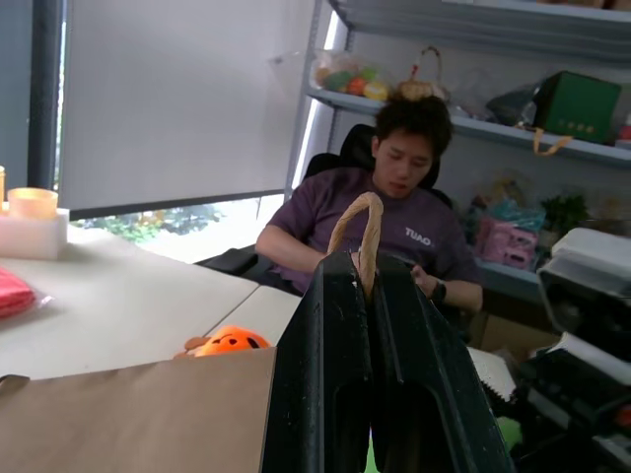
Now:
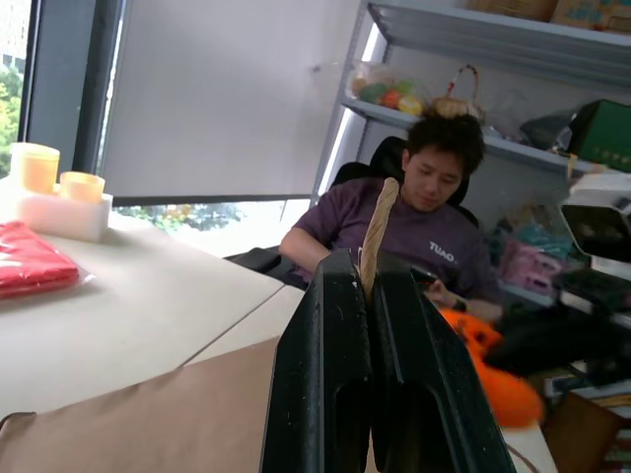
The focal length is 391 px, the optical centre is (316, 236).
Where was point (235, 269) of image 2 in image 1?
[206, 274]
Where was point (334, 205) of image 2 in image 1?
[307, 199]
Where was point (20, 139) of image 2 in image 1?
out of view
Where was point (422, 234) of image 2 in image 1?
[397, 220]
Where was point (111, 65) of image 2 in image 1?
[58, 71]
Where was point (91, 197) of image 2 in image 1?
[44, 213]
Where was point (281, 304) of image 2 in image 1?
[255, 306]
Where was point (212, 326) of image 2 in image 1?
[182, 338]
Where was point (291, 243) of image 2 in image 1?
[266, 241]
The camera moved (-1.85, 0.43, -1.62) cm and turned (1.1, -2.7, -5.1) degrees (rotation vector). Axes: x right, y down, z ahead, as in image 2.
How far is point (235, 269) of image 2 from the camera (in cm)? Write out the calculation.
Match in image 1: (206, 274)
Lens distortion: small
With the camera's turn undone = (206, 274) rotated by (-1.1, 2.7, 5.1) degrees = (222, 272)
Disparity in x = 222 - 235 = -13 px
Pixels from centre = 222 - 316 = -94 px
Depth = (focal length · move right - pixels from centre · move ahead) / disparity = (391 · (-1.85) - (-94) · (-1.62)) / (-13) = (-723.35 - 152.28) / (-13) = -875.63 / (-13) = 67.4 cm
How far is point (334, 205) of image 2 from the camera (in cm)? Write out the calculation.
Match in image 1: (307, 199)
Lens distortion: small
With the camera's turn undone = (307, 199) rotated by (-1.1, 2.7, 5.1) degrees = (328, 207)
Disparity in x = 328 - 334 = -6 px, too small to triangulate
Depth by eye ≈ 110.6 cm
